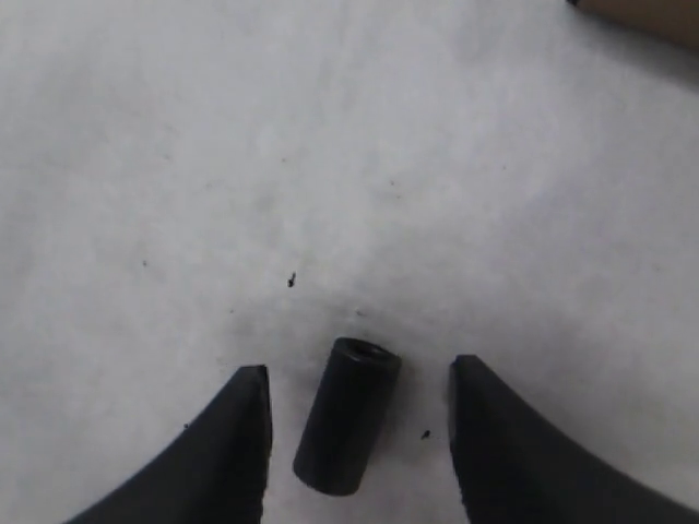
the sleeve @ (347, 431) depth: 12.8 centimetres
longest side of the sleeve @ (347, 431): 3.7 centimetres
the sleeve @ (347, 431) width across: 1.7 centimetres
